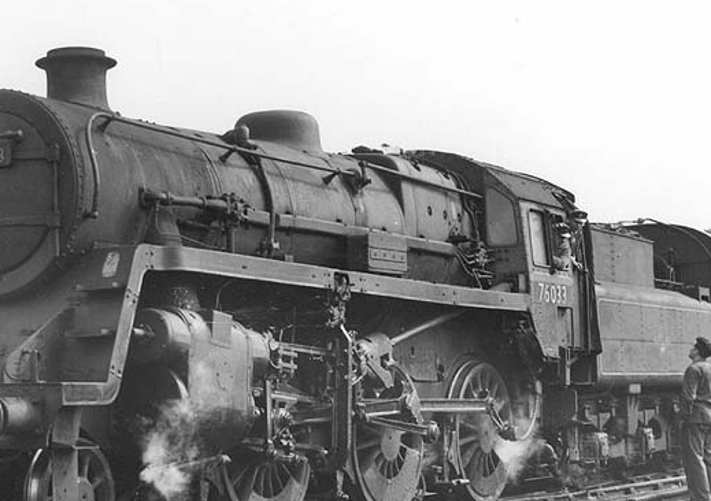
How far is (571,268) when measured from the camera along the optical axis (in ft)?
45.9

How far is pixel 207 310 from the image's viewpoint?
30.6ft

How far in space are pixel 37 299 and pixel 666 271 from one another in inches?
452

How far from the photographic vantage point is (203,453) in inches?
359

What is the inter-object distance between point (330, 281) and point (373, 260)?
3.07ft

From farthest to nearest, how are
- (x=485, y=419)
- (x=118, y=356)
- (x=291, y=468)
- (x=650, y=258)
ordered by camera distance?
(x=650, y=258)
(x=485, y=419)
(x=291, y=468)
(x=118, y=356)

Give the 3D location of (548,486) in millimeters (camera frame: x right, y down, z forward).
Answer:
(2346, 2876, 15347)

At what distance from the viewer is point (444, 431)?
1232cm

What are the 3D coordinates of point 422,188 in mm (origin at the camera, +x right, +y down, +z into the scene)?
(668, -622, 12582)

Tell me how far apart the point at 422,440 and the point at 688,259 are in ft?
26.1

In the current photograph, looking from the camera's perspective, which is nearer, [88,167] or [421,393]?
[88,167]

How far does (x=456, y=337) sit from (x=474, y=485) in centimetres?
150

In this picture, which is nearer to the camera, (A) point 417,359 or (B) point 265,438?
(B) point 265,438

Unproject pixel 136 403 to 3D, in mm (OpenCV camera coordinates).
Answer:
(-1580, 1102, 8958)

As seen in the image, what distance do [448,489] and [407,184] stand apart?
3059mm

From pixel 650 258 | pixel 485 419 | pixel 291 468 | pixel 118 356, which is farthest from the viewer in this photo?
pixel 650 258

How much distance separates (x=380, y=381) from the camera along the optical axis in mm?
11167

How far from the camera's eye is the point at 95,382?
27.4 feet

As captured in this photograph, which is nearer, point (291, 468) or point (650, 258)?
point (291, 468)

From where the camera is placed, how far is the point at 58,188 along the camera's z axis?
8.84 metres

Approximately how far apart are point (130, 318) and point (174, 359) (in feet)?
1.51

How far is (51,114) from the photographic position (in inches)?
350

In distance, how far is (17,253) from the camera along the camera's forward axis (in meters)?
8.98
